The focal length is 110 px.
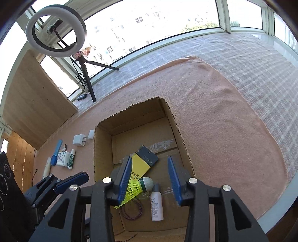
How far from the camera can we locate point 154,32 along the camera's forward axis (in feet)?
1.375

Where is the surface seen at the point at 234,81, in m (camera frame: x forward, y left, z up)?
(0.246, -0.245, 0.137)

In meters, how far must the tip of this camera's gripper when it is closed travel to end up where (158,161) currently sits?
0.102

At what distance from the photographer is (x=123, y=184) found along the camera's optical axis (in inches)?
3.13

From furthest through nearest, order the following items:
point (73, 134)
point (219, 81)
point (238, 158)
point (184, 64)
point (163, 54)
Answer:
point (163, 54) > point (73, 134) > point (184, 64) > point (219, 81) > point (238, 158)

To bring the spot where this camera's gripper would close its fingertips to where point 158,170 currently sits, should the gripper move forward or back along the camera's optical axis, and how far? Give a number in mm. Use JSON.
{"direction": "forward", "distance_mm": 88}

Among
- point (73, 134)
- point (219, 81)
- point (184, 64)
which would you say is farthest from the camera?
point (73, 134)

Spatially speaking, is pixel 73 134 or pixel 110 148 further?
pixel 73 134

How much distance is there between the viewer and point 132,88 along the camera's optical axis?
0.367 m

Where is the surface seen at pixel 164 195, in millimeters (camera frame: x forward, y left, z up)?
(189, -28, -126)

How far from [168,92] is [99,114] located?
0.790 feet

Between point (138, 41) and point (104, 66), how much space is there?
0.700ft

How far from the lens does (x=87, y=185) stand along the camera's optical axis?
0.862 feet

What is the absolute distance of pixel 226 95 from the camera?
23.3 cm

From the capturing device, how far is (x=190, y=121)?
24.3 cm

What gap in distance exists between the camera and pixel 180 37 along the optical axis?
0.437m

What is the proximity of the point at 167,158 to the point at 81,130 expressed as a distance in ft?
1.066

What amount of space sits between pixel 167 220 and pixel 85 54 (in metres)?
0.564

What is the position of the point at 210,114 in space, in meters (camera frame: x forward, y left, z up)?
(0.232, -0.138, 0.033)

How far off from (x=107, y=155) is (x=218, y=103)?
0.956 feet

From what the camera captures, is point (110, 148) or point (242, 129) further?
point (110, 148)

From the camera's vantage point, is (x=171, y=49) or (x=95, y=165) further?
(x=171, y=49)

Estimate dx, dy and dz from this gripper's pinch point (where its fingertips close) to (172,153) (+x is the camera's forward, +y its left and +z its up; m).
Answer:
(0.094, -0.044, -0.012)

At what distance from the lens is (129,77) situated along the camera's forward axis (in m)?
0.413

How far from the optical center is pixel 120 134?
0.289m

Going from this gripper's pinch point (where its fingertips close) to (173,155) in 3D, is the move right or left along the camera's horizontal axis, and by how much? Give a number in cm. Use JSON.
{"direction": "right", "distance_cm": 4.6}

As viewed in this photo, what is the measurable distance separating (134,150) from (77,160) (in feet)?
0.726
